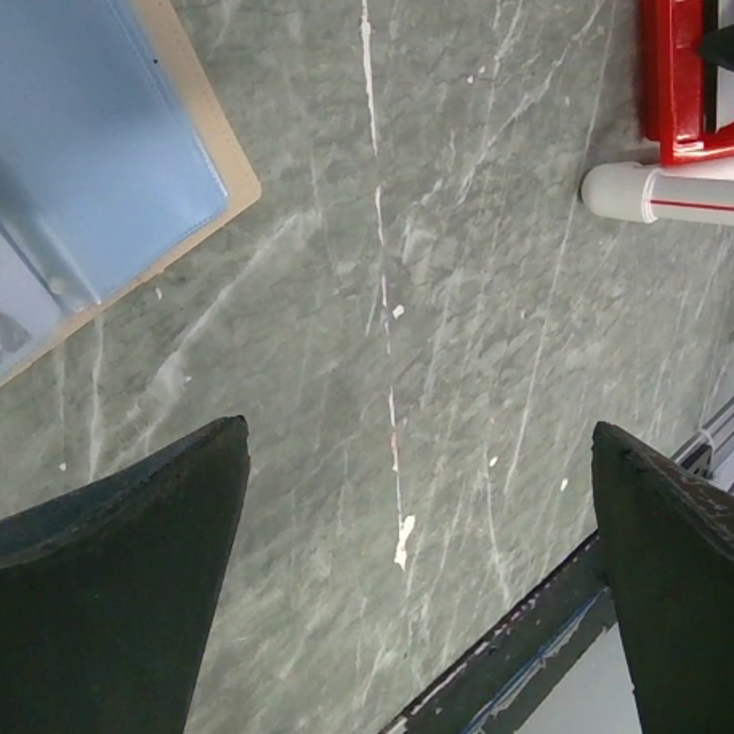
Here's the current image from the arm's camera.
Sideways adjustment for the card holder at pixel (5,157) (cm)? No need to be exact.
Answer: left: 12 centimetres
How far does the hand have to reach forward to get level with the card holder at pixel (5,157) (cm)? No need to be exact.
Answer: 8 centimetres
